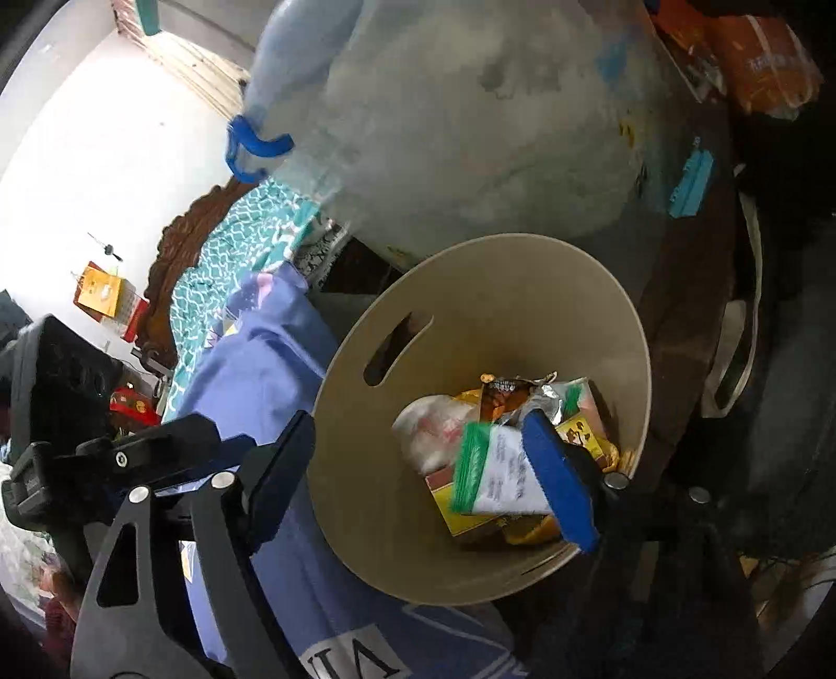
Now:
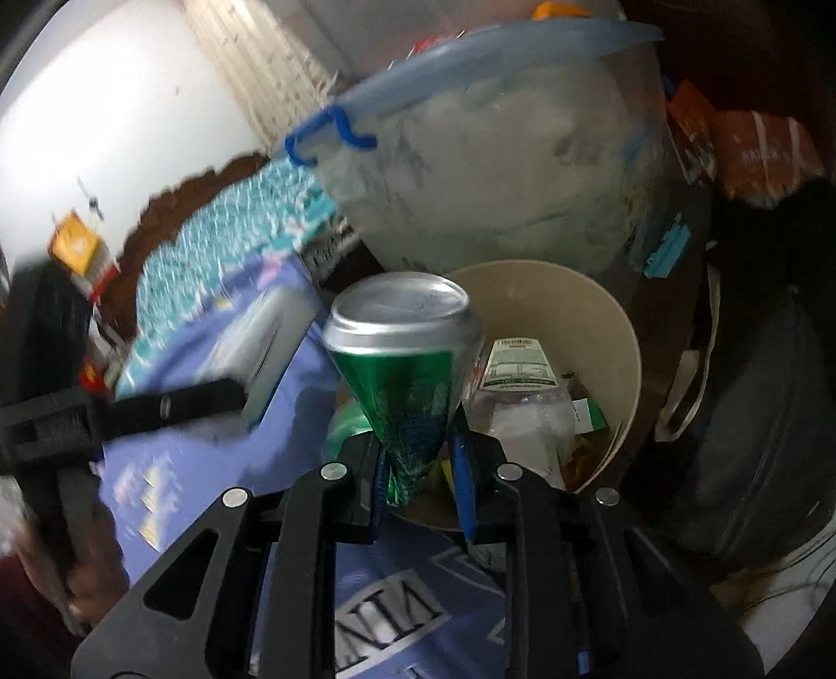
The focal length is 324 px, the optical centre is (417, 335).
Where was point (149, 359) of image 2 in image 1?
[185, 387]
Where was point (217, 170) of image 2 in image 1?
[223, 187]
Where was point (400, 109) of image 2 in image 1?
[299, 96]
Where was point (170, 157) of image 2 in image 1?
[173, 186]
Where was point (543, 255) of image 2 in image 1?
[522, 220]
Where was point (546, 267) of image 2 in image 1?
[523, 238]
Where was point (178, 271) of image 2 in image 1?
[205, 292]
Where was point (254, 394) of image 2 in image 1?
moved
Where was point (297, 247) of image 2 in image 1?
[287, 255]
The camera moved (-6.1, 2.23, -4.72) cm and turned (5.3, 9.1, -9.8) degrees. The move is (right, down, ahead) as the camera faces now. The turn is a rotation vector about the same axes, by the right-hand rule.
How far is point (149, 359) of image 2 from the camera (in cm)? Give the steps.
Same point in image 1: (185, 387)
Lens distortion: too large to triangulate
Depth ≈ 79.8 cm
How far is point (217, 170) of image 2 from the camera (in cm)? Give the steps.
Same point in image 1: (223, 187)
Lens distortion: too large to triangulate
Depth ≈ 181.5 cm
